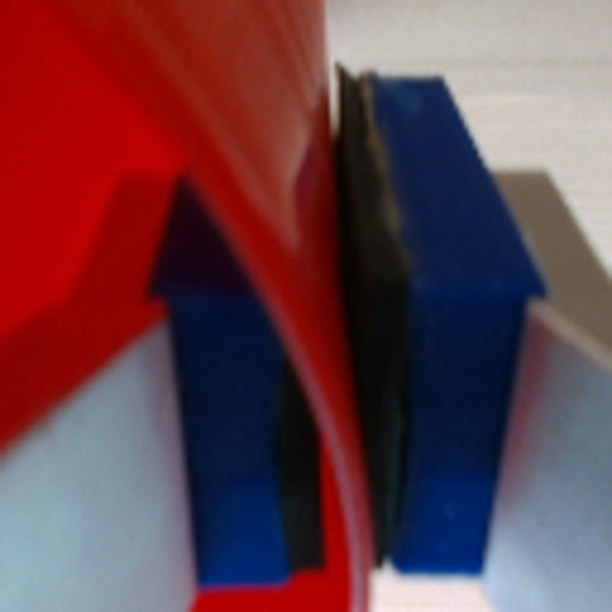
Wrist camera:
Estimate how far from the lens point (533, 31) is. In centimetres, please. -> 13.5 cm
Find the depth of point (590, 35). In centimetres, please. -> 13.7 cm
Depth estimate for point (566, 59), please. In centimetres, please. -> 13.8 cm
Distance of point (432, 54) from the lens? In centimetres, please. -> 14.0 cm
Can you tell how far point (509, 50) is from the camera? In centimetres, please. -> 13.7 cm
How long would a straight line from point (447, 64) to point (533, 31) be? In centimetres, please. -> 1.9 cm
